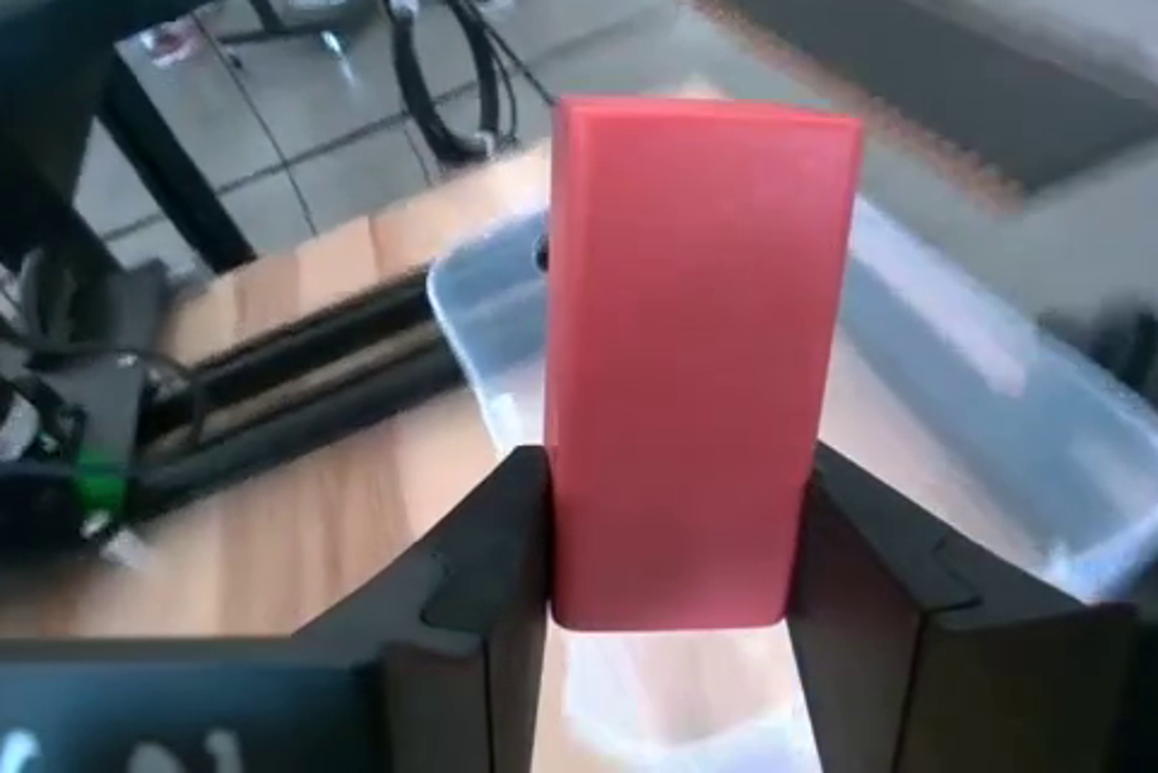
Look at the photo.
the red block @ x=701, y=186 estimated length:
5.9 centimeters.
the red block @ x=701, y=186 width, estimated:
3.0 centimeters.
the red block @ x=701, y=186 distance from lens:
7.8 centimeters.
